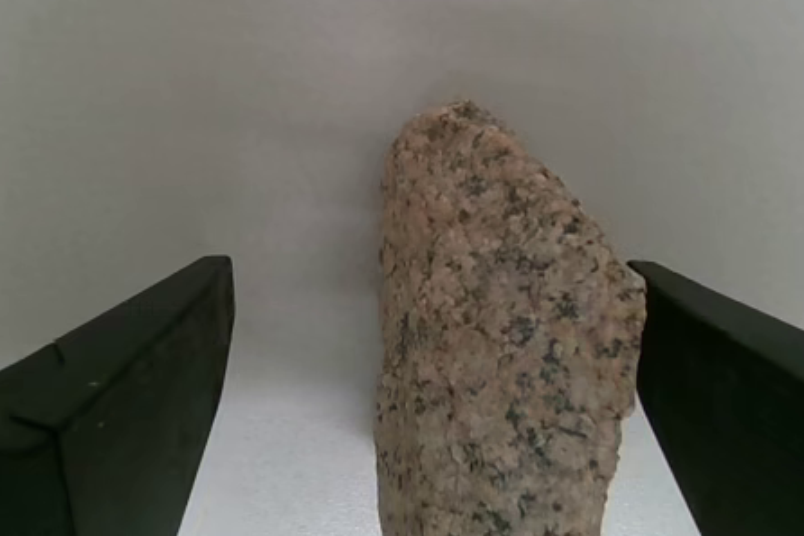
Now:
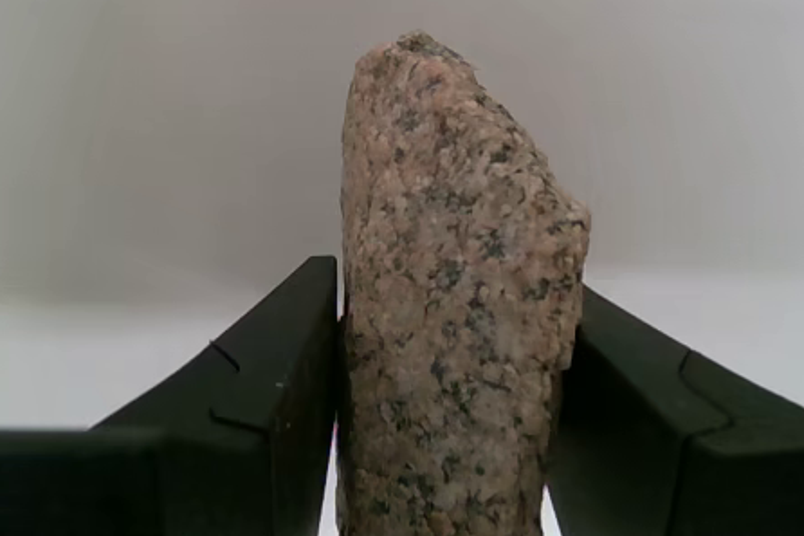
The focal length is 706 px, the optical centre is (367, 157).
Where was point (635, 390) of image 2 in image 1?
on the gripper
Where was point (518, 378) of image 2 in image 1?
moved
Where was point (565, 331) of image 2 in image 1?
on the gripper
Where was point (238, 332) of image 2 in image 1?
on the gripper
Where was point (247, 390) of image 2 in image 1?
on the gripper
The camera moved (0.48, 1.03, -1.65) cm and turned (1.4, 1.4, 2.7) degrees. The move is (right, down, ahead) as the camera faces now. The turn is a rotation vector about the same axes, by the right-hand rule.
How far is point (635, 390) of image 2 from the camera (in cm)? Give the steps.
Same point in image 1: it moves with the camera, so can't triangulate
Depth ≈ 6.5 cm
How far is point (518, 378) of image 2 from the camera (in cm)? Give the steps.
Same point in image 1: it moved, so can't triangulate
Depth ≈ 7.5 cm
